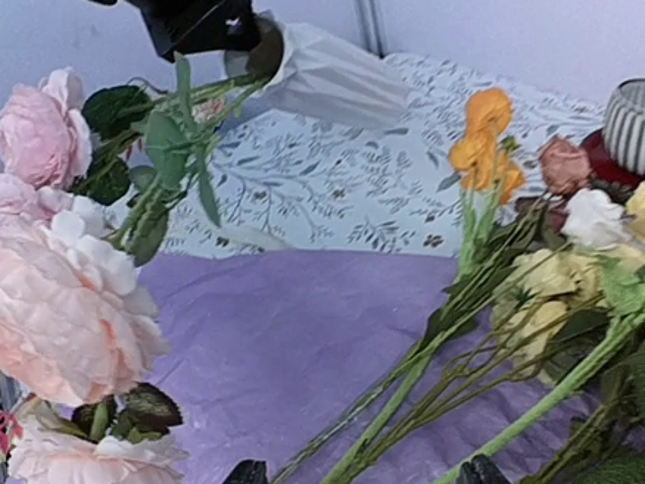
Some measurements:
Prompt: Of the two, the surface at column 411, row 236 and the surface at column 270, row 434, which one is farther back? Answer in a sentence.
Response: Of the surface at column 411, row 236 and the surface at column 270, row 434, the one farther from the camera is the surface at column 411, row 236.

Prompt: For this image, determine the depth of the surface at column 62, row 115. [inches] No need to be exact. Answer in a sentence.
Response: The camera is separated from the surface at column 62, row 115 by 9 inches.

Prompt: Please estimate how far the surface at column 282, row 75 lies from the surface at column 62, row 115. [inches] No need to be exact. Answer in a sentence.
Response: The distance separating the surface at column 282, row 75 and the surface at column 62, row 115 is roughly 8 inches.

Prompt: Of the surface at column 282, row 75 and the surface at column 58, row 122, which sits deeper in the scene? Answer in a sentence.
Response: Of the surface at column 282, row 75 and the surface at column 58, row 122, the one with the larger depth is the surface at column 282, row 75.

